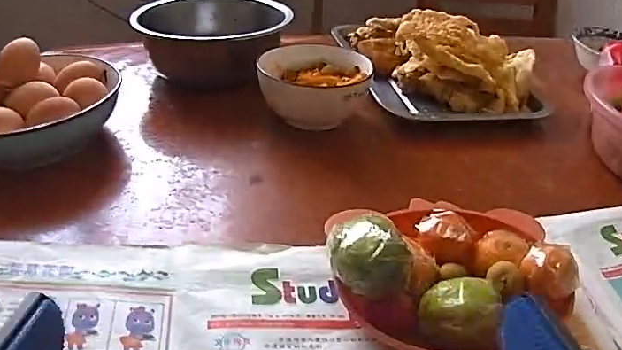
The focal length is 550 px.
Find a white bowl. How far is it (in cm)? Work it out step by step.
Position in the image: (312, 108)
Opposite edges: (260, 87), (369, 87)
Size in pixels = 369 - 260 = 109 px
Real size: about 10.1 cm
Depth = focal length * real size / size in pixels = 550 * 10.1 / 109 = 51.0 cm
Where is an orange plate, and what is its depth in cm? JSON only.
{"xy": [484, 220], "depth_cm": 37.4}
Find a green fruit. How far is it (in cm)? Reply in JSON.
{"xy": [459, 312], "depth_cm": 28.0}
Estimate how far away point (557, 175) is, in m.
0.472
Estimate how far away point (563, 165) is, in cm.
48.9
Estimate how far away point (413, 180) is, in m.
0.462
